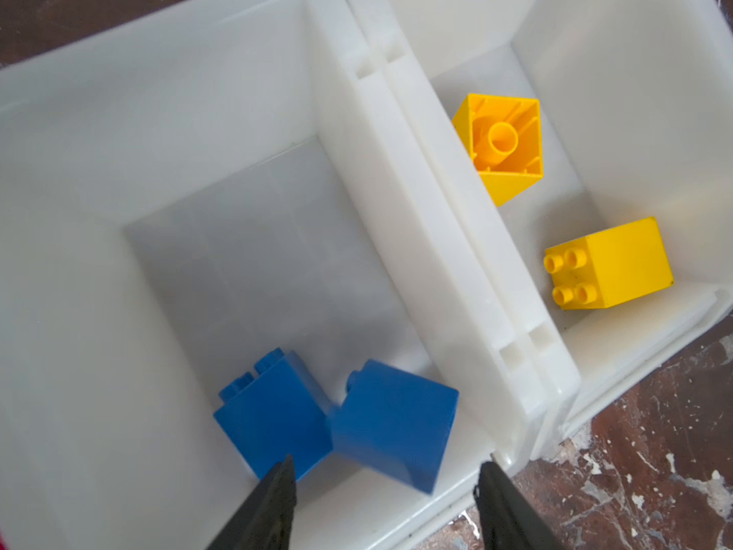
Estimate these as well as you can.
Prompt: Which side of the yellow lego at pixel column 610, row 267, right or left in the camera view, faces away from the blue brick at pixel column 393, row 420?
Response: right

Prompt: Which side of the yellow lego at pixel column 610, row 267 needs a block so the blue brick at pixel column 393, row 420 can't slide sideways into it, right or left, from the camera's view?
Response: left

